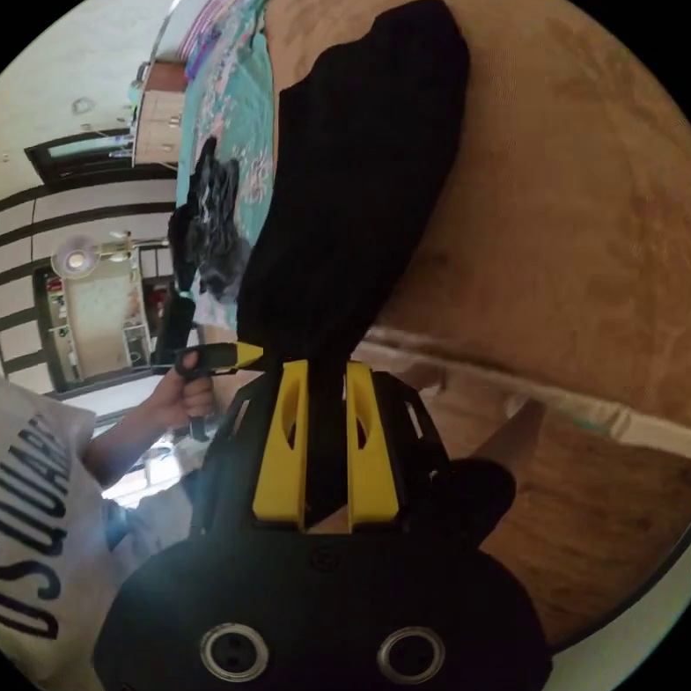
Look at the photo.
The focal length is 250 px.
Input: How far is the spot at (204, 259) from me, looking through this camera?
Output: 573 mm.
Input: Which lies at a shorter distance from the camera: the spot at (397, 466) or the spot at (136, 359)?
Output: The spot at (397, 466).
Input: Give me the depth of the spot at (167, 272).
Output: 2540 mm.
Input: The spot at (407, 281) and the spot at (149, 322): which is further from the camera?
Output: The spot at (149, 322).
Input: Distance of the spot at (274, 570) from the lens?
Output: 37 mm.
